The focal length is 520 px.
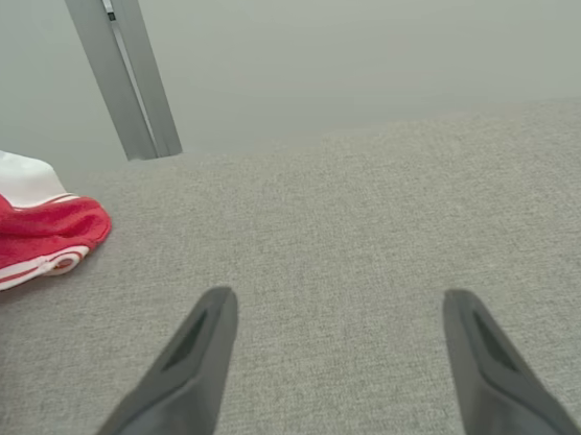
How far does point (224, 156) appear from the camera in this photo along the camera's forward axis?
0.38 m

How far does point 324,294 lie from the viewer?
0.23 metres

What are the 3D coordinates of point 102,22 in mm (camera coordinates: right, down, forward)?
(-210, -219, 612)

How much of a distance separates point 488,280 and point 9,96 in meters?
0.63

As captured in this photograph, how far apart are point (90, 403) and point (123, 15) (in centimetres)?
52.3

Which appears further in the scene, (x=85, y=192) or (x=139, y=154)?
(x=139, y=154)

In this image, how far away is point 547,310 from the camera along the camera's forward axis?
7.97 inches

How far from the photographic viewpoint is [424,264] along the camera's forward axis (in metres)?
0.24

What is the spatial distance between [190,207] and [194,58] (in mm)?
377

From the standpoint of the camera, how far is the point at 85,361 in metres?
0.21

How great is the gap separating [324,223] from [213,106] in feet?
1.42

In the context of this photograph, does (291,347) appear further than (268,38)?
No

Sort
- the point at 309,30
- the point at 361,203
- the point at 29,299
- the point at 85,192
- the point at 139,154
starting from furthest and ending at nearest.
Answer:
the point at 139,154 > the point at 309,30 > the point at 85,192 > the point at 361,203 > the point at 29,299

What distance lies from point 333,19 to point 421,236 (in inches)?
17.26

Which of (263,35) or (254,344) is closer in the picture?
(254,344)

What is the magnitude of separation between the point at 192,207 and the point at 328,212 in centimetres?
8.3

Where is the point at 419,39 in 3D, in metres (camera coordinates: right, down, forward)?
(0.158, -0.216, 0.637)

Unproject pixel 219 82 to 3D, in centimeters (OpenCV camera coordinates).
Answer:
(-8.4, -16.3, 65.3)

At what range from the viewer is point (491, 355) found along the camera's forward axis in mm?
87

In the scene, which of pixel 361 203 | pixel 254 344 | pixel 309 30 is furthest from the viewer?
pixel 309 30

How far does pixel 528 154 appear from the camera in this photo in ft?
1.04

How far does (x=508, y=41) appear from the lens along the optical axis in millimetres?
644

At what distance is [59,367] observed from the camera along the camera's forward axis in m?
0.21
